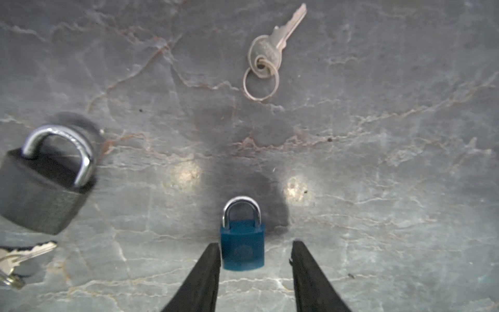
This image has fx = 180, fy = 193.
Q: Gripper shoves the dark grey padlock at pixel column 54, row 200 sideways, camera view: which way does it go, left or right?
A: left
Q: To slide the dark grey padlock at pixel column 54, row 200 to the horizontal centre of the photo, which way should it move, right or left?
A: right
